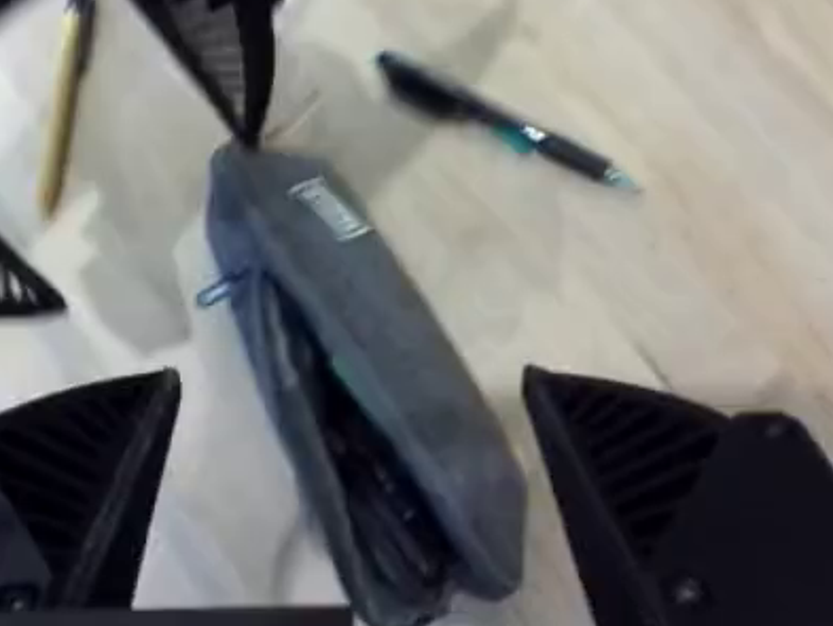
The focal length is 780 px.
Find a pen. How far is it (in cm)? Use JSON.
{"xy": [420, 88], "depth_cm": 39.2}
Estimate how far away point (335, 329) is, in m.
0.30
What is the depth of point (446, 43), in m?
0.40
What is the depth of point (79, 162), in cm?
43.3
